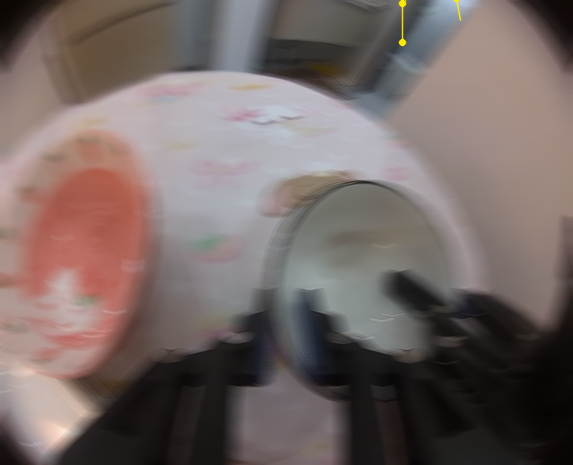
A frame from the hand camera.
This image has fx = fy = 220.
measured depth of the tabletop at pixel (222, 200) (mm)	156
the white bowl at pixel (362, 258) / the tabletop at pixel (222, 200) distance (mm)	109
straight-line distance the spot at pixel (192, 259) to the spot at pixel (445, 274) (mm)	168
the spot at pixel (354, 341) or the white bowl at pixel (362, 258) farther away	white bowl at pixel (362, 258)
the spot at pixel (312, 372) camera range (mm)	66
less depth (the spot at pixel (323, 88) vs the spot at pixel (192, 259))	spot at pixel (192, 259)
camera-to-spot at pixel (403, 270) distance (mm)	139
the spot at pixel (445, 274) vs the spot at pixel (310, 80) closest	spot at pixel (445, 274)
